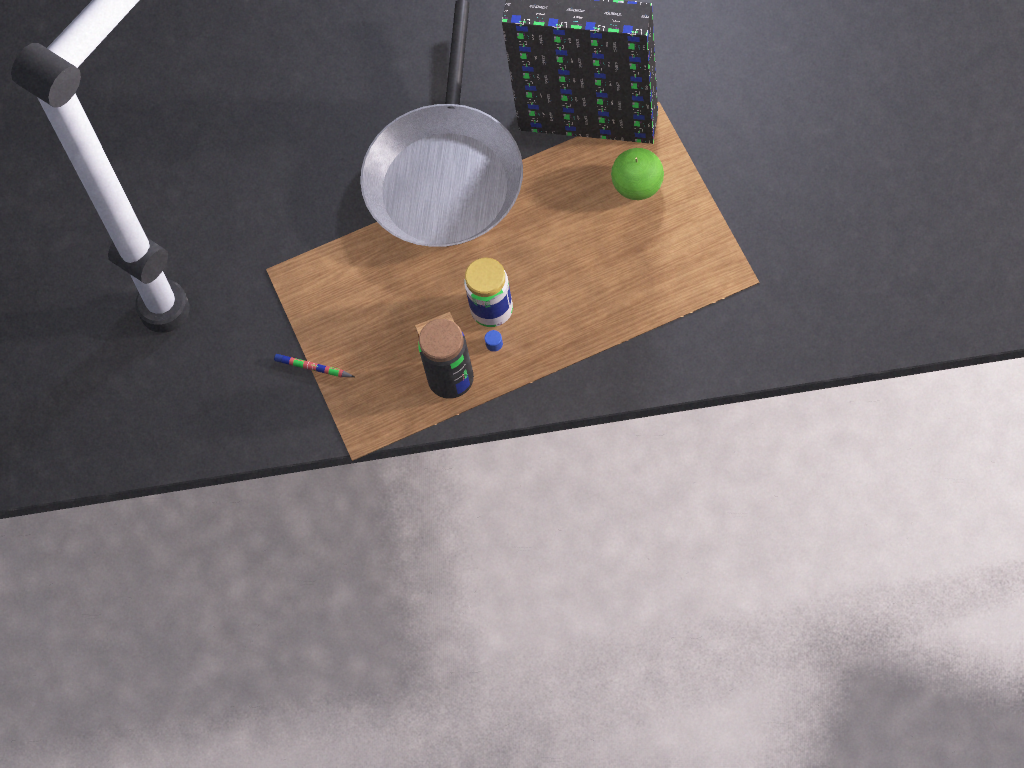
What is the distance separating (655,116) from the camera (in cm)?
352.0

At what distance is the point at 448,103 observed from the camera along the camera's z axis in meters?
3.541

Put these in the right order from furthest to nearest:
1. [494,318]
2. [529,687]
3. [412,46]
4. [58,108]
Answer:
[529,687] > [412,46] > [494,318] > [58,108]

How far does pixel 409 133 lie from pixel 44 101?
78.3cm

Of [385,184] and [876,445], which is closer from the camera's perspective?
[385,184]

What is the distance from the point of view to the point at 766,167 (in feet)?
11.495

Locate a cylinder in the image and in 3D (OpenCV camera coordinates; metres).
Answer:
(493, 340), at (-0.026, -0.062, 3.396)

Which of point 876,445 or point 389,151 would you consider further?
point 876,445

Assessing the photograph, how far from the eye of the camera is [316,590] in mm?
4236

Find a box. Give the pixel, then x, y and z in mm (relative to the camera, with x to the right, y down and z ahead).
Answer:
(583, 67), at (101, -448, 3369)

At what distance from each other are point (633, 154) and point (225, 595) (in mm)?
1269

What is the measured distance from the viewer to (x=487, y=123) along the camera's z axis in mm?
3532

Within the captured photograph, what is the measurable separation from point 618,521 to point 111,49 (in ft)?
4.078

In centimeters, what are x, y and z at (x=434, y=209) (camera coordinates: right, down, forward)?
(-11.4, -25.7, 351.4)

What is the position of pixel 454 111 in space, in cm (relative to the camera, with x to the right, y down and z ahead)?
(-8.6, -40.5, 354.2)

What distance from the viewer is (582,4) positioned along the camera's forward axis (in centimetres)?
329.6

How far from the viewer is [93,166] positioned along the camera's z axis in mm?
3061

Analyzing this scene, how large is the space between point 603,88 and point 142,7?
78.7cm

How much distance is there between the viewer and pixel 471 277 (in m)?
3.341
